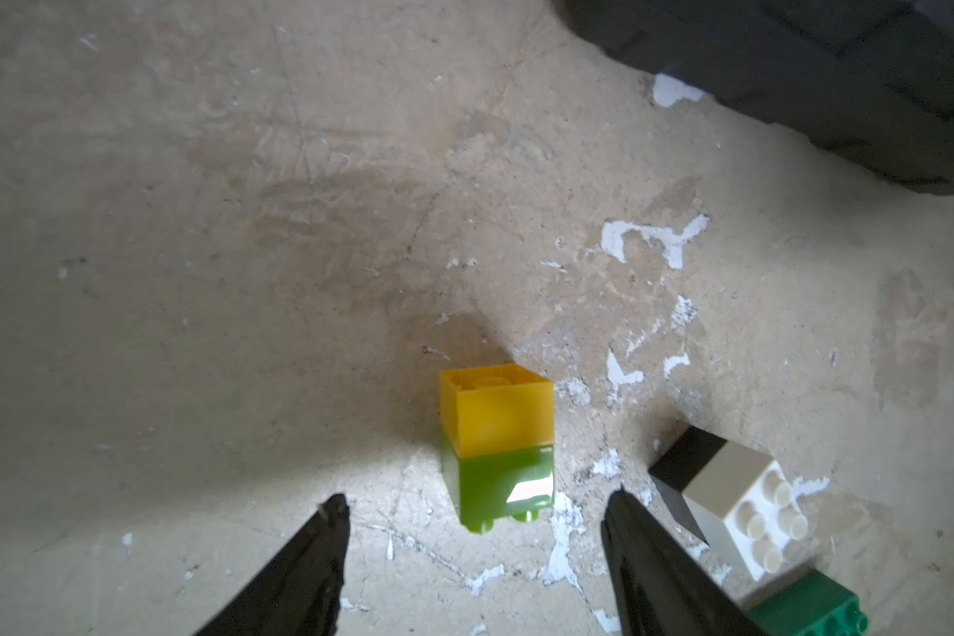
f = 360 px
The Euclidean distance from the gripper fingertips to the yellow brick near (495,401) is 2.8 centimetres.
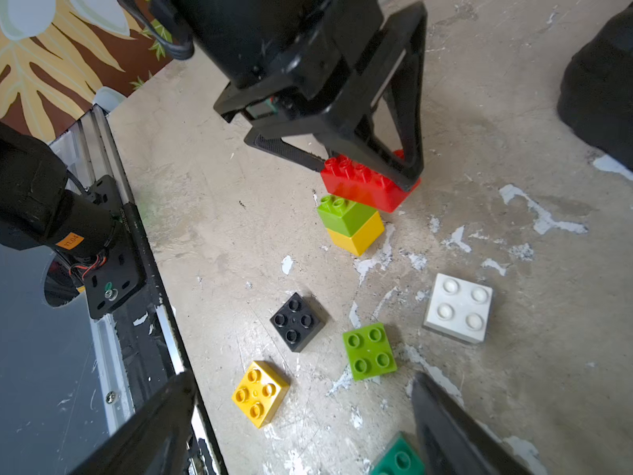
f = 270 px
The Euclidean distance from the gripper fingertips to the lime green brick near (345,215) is 11.9 centimetres.
